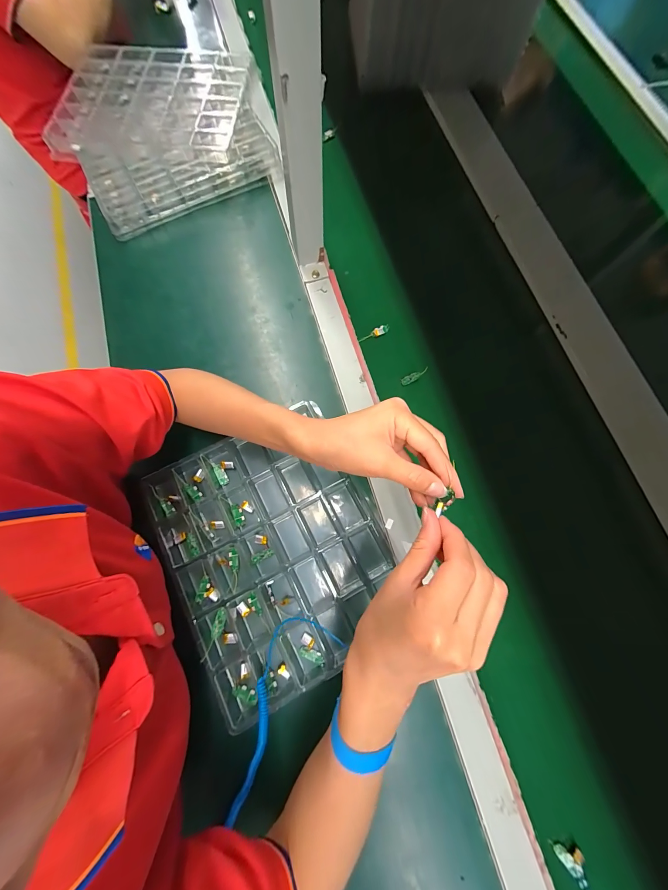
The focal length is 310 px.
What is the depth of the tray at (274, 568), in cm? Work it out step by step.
Opposite edges: (224, 437), (316, 684)
True span ≈ 32.8 cm
Span in pixels = √((316 - 224)² + (684 - 437)²) = 264 px
Distance from the camera = focal length × true span / span in pixels = 310 × 32.8 / 264 = 38.5 cm
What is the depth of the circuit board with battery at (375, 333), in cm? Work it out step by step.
Opposite edges: (358, 342), (389, 327)
True span ≈ 5.2 cm
Span in pixels = √((389 - 358)² + (342 - 327)²) = 34 px
Distance from the camera = focal length × true span / span in pixels = 310 × 5.2 / 34 = 47.4 cm
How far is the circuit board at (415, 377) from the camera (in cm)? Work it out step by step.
Opposite edges: (400, 382), (427, 370)
True span ≈ 4.3 cm
Span in pixels = √((427 - 400)² + (382 - 370)²) = 30 px
Distance from the camera = focal length × true span / span in pixels = 310 × 4.3 / 30 = 44.4 cm
